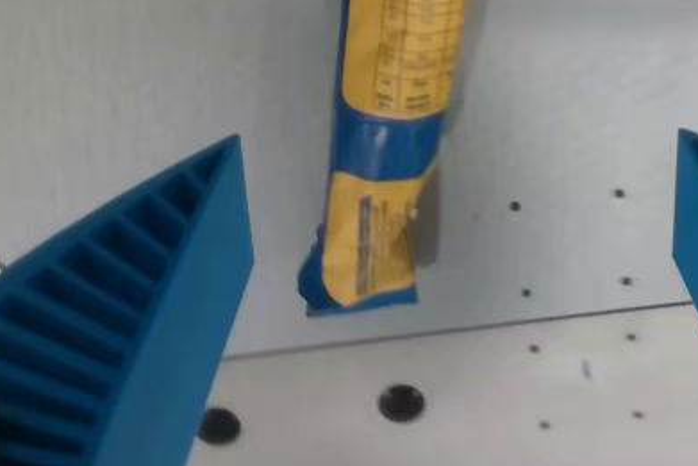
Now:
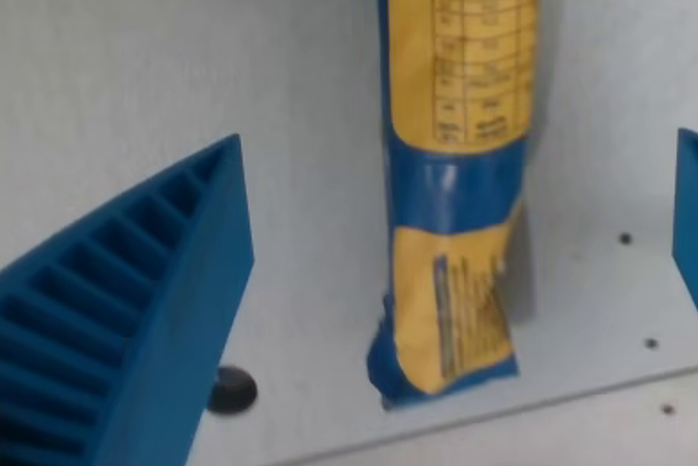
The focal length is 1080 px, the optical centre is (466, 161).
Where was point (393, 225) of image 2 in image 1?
[333, 170]
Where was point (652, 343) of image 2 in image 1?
[527, 293]
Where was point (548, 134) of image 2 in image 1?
[463, 115]
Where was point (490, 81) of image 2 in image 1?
[420, 66]
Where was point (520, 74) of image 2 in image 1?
[444, 63]
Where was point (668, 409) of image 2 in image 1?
[534, 348]
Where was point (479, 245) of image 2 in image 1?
[397, 192]
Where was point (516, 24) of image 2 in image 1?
[446, 25]
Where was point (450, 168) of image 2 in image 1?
[382, 129]
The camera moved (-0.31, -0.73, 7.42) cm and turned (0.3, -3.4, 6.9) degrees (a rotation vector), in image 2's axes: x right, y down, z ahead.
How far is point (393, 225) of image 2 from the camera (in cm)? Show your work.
Same point in image 1: (333, 170)
Lens distortion: small
Without the rotation = (333, 170) rotated by (-0.3, 3.4, -6.9) degrees = (400, 188)
Shift in y = 188 - 225 = -37 px
Pixels from centre = 188 - 161 = 27 px
Depth = (focal length × move down - pixels from centre × move ahead) / shift = (1080 × (-0.73) - 27 × 7.42) / (-37) = (-788.4 - 200.34) / (-37) = -988.74 / (-37) = 26.7 cm
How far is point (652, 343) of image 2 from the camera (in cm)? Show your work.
Same point in image 1: (527, 293)
Lens distortion: small
Without the rotation = (527, 293) rotated by (-0.3, 3.4, -6.9) degrees = (607, 287)
Shift in y = 287 - 343 = -56 px
Pixels from centre = 287 - 161 = 126 px
Depth = (focal length × move down - pixels from centre × move ahead) / shift = (1080 × (-0.73) - 126 × 7.42) / (-56) = (-788.4 - 934.92) / (-56) = -1723.32 / (-56) = 30.8 cm
